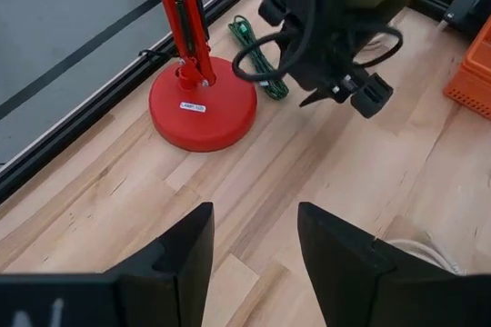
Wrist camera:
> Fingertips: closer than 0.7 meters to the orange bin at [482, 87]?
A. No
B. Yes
B
